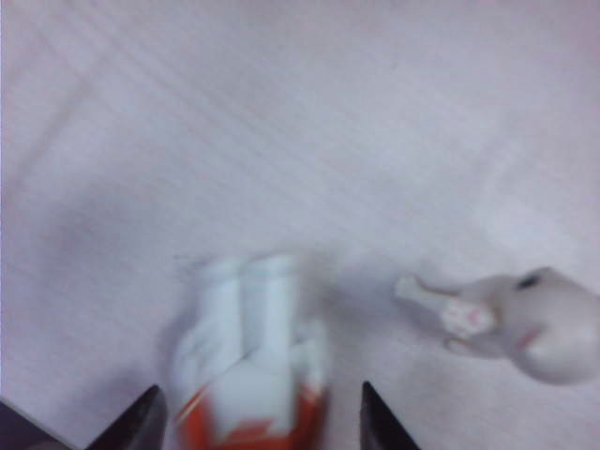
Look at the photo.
In the left-right direction, how far is the white doll seen at (536, 319) from the fingers?
[a] right by 46 mm
[b] left by 46 mm
a

